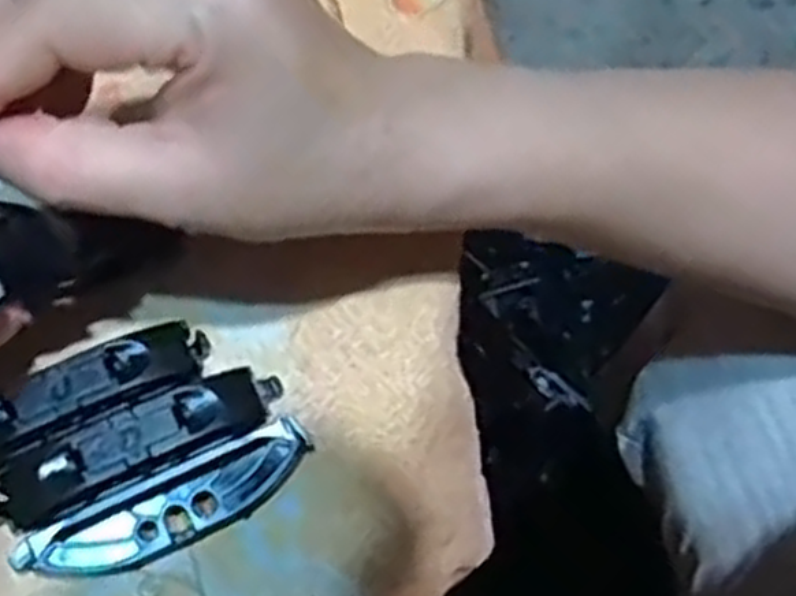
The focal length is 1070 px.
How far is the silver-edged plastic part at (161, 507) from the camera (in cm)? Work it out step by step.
Edges: (18, 572), (308, 438)
Actual span ≈ 8.5 cm
Apparent span = sqrt((308 - 18)^2 + (572 - 438)^2) = 319 px
Distance from the camera = focal length * actual span / apparent span = 1070 * 8.5 / 319 = 28.5 cm
